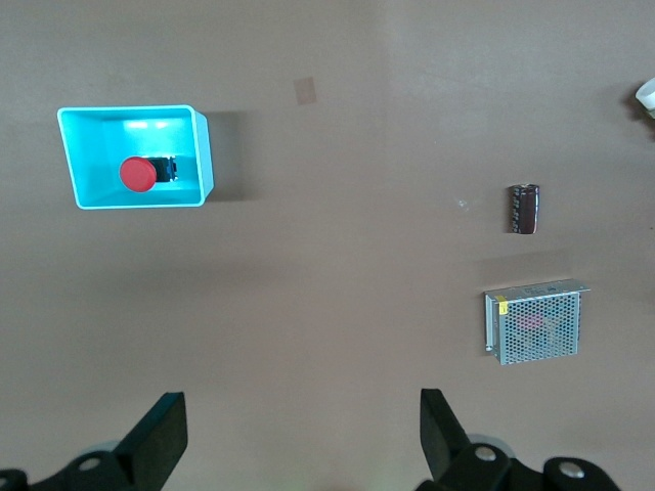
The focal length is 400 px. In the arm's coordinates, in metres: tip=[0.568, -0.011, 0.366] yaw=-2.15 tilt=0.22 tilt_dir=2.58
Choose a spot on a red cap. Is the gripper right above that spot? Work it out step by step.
Red cap: at (137, 171)
Where the gripper would land: (320, 210)
Offset right in the image ≈ -0.191 m
Offset up in the image ≈ 0.065 m
Image right, in the arm's axes = (cos(yaw), sin(yaw)) = (cos(-2.15), sin(-2.15)) = (-0.547, -0.837)
Image up, in the arm's axes = (-sin(yaw), cos(yaw)) = (0.837, -0.547)
Move = offset right × image right + offset up × image up = -0.191 × (-0.547, -0.837) + 0.065 × (0.837, -0.547) = (0.159, 0.124) m
New position = tip + move = (0.568, -0.011) + (0.159, 0.124) = (0.727, 0.113) m
Length of the move = √(0.159² + 0.124²) = 0.202 m
Lined up (within 0.02 m)? 0.202 ≥ 0.02, so no
